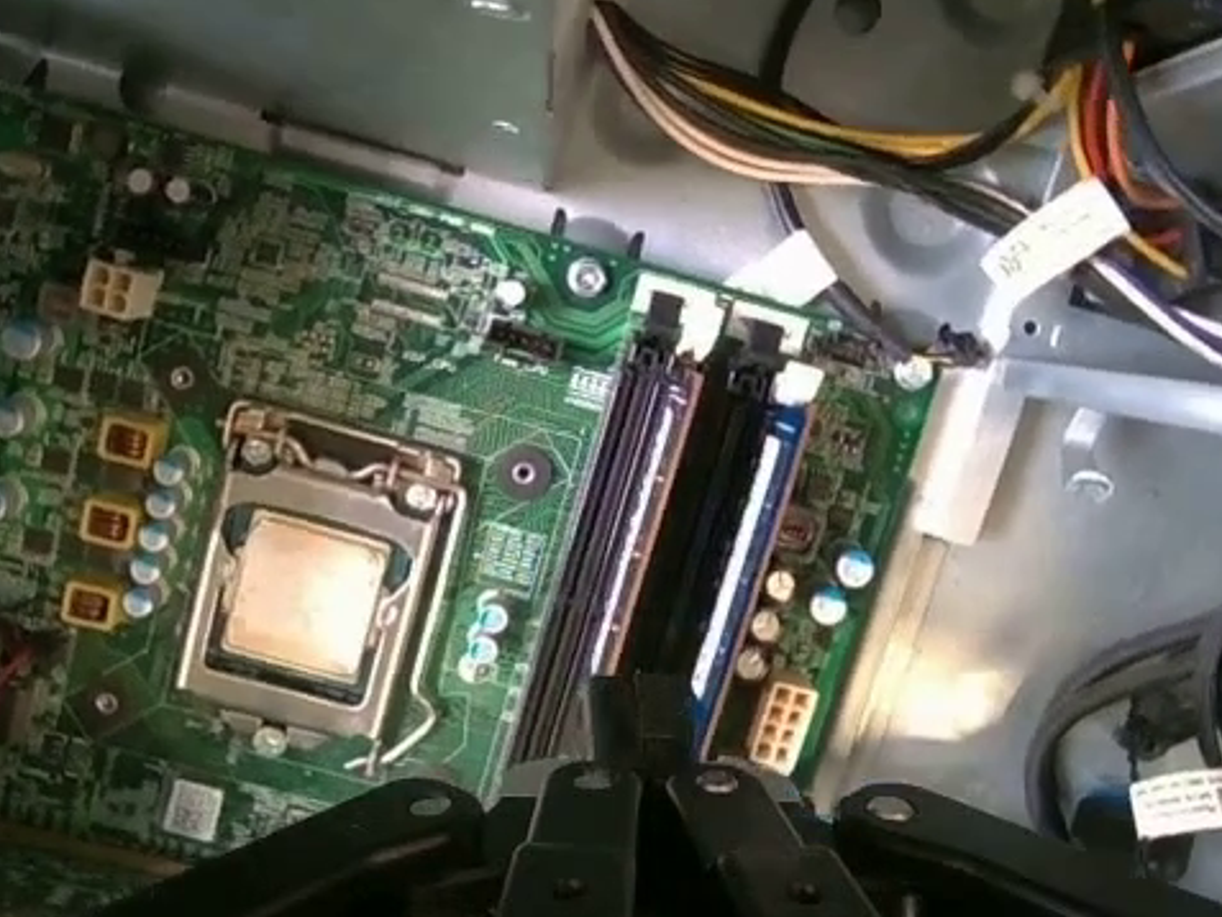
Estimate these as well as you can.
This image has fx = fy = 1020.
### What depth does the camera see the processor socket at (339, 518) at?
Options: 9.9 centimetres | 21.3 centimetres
21.3 centimetres

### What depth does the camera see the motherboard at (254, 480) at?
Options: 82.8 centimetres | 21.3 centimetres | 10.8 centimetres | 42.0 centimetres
21.3 centimetres

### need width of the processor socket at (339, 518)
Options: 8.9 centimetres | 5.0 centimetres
5.0 centimetres

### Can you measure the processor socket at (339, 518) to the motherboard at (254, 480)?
1.9 centimetres

